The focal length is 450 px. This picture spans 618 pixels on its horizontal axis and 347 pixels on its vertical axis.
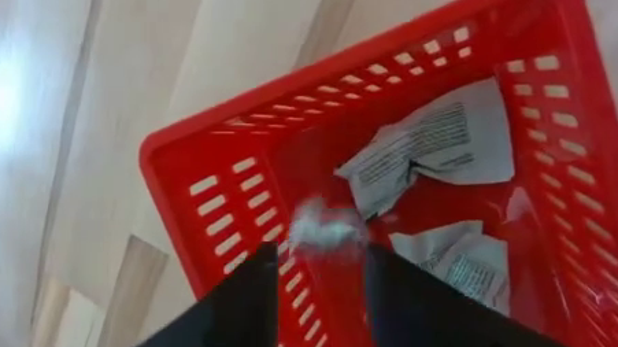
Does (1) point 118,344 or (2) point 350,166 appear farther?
(1) point 118,344

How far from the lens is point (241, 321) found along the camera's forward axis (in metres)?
0.066

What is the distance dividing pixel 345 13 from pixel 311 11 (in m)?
0.012

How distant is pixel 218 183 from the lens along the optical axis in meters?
0.148

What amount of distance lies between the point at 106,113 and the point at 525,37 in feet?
0.545

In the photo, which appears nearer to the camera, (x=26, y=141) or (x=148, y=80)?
(x=148, y=80)

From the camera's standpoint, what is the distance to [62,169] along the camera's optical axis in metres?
0.210

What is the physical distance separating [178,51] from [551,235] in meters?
0.151

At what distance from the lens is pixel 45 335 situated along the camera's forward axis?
0.802 feet

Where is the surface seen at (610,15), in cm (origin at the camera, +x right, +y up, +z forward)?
(8.7, 4.6, 13.5)

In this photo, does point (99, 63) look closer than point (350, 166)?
No

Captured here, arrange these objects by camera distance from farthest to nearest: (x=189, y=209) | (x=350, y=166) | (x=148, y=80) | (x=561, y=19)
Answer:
(x=148, y=80), (x=350, y=166), (x=189, y=209), (x=561, y=19)

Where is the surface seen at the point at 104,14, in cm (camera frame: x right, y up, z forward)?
(-8.6, 6.7, 18.2)

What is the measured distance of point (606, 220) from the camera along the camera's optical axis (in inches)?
4.03

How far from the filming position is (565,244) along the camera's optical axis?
0.142 m

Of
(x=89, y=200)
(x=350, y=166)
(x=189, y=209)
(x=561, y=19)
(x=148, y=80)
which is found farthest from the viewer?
(x=89, y=200)

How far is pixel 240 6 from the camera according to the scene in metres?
0.165

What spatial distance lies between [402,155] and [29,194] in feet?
0.626

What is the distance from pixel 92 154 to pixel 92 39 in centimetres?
5.2

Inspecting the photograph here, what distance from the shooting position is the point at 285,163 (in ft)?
0.562

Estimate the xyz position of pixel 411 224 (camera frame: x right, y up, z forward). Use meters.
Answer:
(0.036, -0.018, 0.161)

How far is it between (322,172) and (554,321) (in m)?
0.096

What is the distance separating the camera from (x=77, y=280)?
0.226 metres
